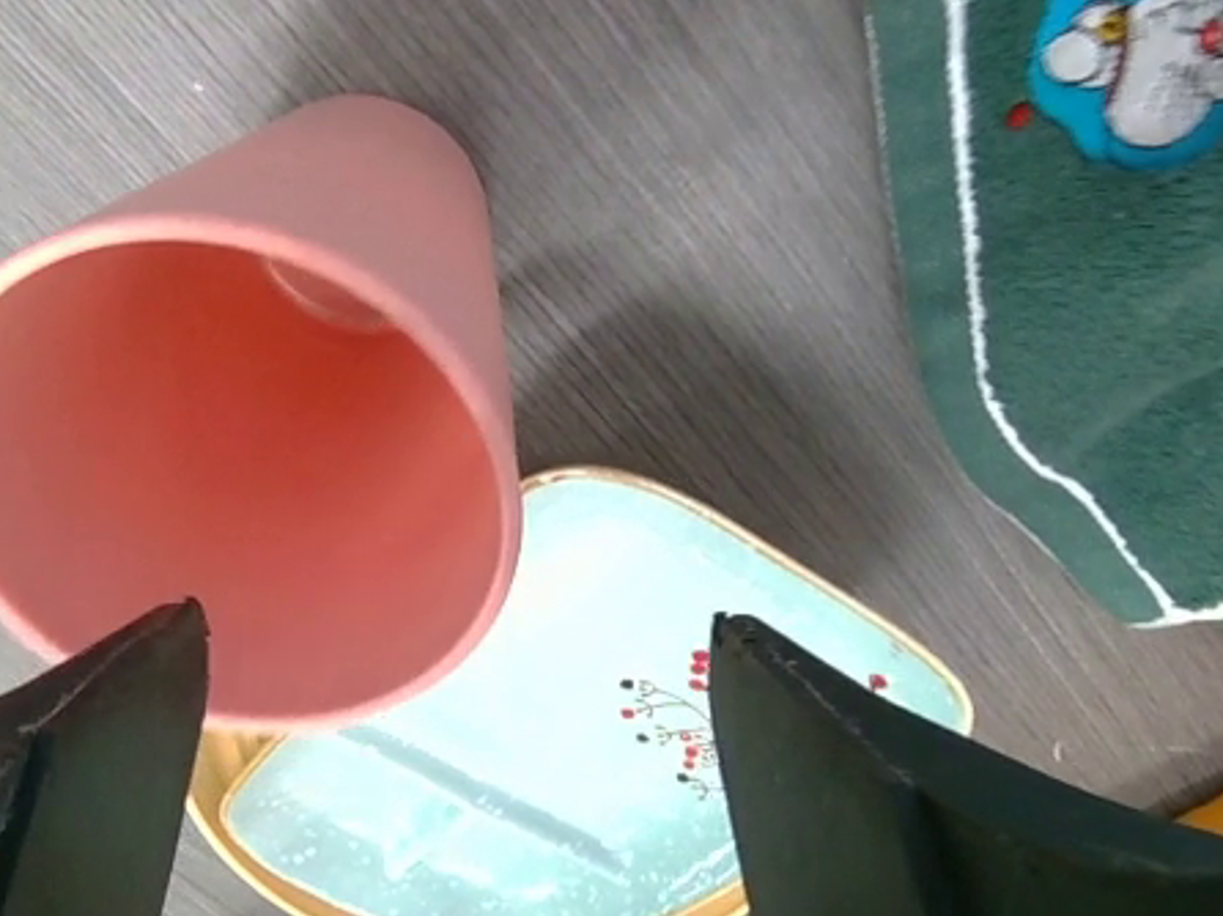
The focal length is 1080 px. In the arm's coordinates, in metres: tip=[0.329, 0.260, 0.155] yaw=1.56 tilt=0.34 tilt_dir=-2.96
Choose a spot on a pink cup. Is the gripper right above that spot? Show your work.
Pink cup: at (228, 396)
Where the gripper would land: (462, 565)
Error right in the picture ≈ -0.056 m
Error up in the picture ≈ -0.008 m (measured in the arm's xy plane; from this camera angle, the point appears above the landing spot)
Picture right, in the arm's axes = (cos(yaw), sin(yaw)) = (cos(1.56), sin(1.56)) = (0.011, 1.000)
Picture up, in the arm's axes = (-sin(yaw), cos(yaw)) = (-1.000, 0.011)
Move = error right × picture right + error up × picture up = -0.056 × (0.011, 1.000) + (-0.008) × (-1.000, 0.011) = (0.007, -0.056) m
New position = tip + move = (0.329, 0.260) + (0.007, -0.056) = (0.336, 0.204) m
Length of the move = √(0.007² + (-0.056)²) = 0.056 m
Lined up (within 0.02 m)? 0.056 ≥ 0.02, so no
